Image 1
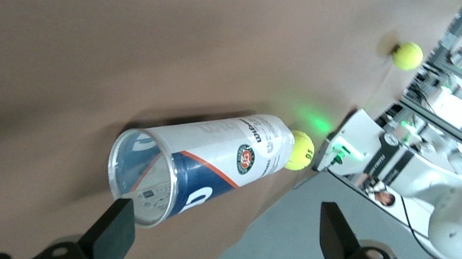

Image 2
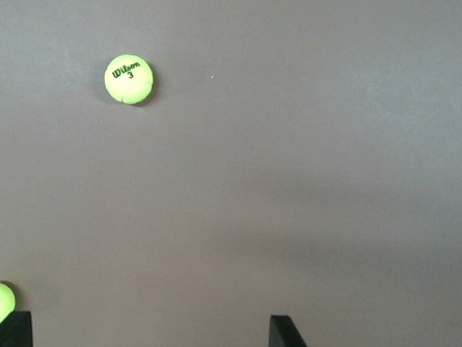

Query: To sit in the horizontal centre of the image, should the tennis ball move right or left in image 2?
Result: Right.
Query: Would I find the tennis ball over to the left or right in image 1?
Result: Right.
